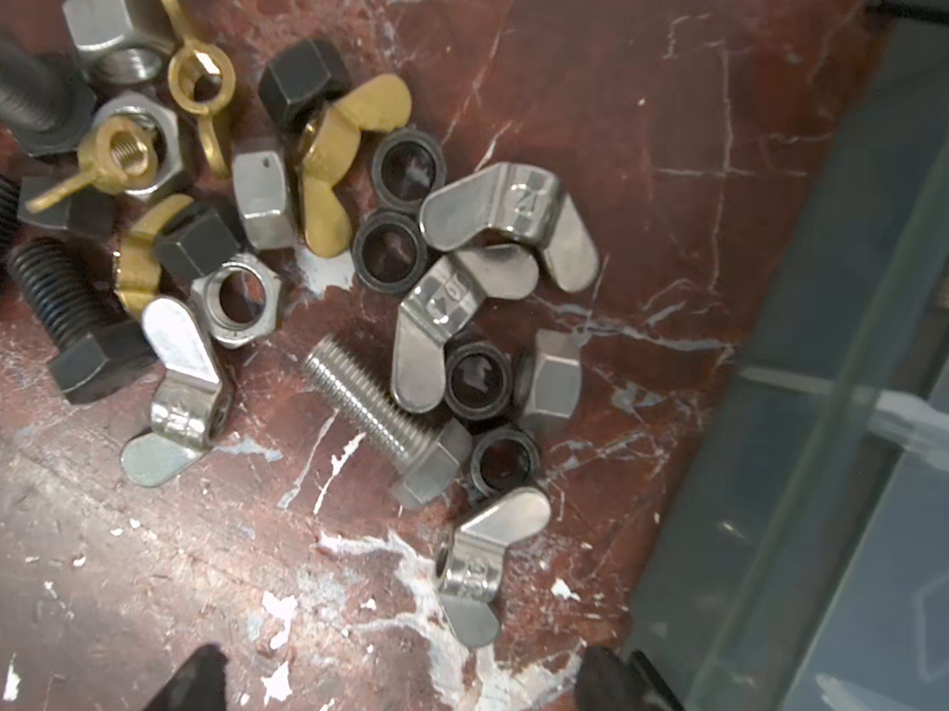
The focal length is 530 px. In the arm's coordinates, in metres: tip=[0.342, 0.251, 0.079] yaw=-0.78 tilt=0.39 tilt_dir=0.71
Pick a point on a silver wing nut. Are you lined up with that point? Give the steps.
Silver wing nut: pixel (476, 562)
Spot straight below the gripper: (395, 522)
Gap right in the picture ≈ 0.022 m
Gap up in the picture ≈ -0.005 m
Picture right, in the arm's axes = (cos(yaw), sin(yaw)) = (cos(-0.78), sin(-0.78)) = (0.711, -0.703)
Picture up, in the arm's axes = (-sin(yaw), cos(yaw)) = (0.703, 0.711)
Move = gap right × picture right + gap up × picture up = 0.022 × (0.711, -0.703) + (-0.005) × (0.703, 0.711) = (0.012, -0.019) m
New position = tip + move = (0.342, 0.251) + (0.012, -0.019) = (0.354, 0.232) m
Length of the move = √(0.012² + (-0.019)²) = 0.022 m
Lined up (within 0.02 m)? 0.022 ≥ 0.02, so no
